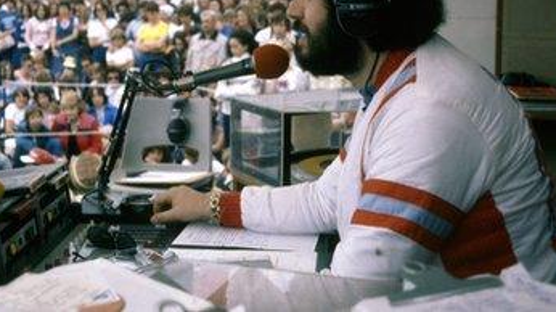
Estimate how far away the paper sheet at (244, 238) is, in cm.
165.5
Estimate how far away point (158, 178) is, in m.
2.652
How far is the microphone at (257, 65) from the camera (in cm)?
165.5
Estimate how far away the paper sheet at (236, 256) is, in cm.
152.3
